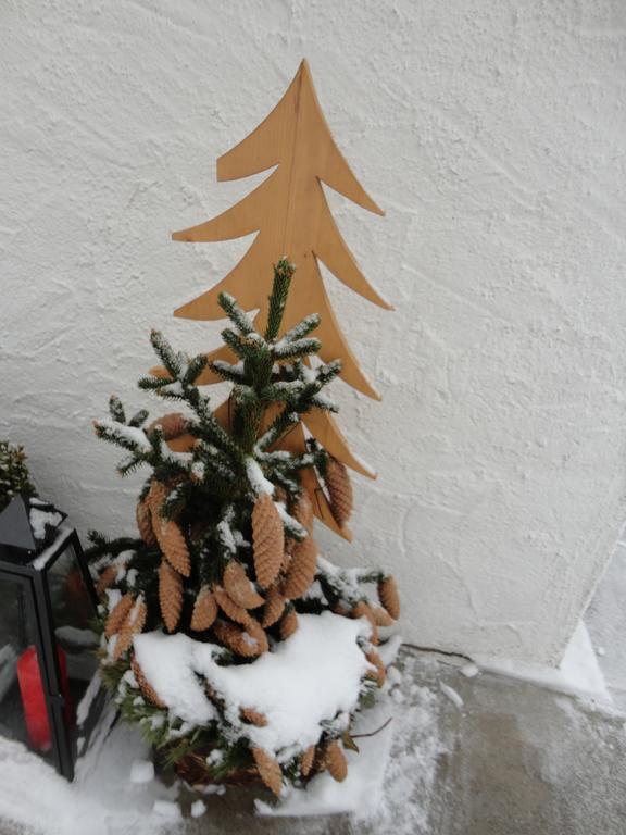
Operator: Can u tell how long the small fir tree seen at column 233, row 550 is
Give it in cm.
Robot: Roughly 66.5 cm
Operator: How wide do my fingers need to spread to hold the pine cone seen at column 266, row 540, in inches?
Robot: Roughly 1.4 in
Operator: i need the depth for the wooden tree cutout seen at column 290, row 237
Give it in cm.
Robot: Roughly 84.5 cm
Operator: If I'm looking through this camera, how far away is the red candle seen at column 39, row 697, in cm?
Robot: Roughly 96.7 cm
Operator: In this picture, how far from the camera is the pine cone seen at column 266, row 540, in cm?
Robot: Roughly 77.4 cm
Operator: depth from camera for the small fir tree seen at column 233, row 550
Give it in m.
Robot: Roughly 0.852 m
